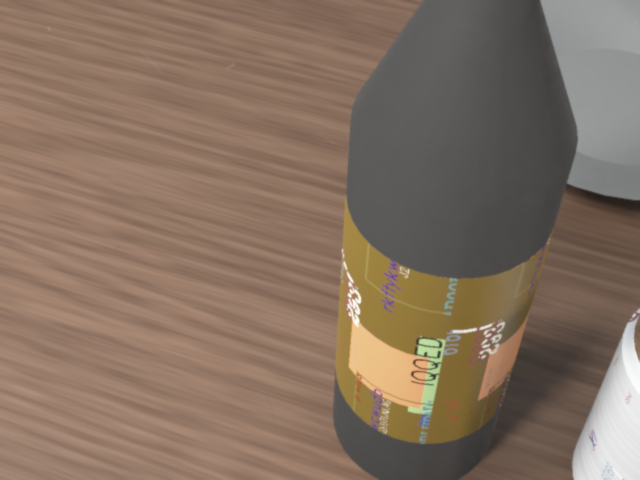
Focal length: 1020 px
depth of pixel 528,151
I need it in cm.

31.4 cm

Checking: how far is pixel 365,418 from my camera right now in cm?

43.2 cm

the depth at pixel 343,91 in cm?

63.4 cm

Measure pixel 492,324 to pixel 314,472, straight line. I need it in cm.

13.5 cm

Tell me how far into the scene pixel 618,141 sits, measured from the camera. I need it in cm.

60.4 cm

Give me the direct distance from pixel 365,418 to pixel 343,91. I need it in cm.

26.3 cm

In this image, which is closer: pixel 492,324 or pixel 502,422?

Pixel 492,324

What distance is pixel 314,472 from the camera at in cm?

46.2 cm

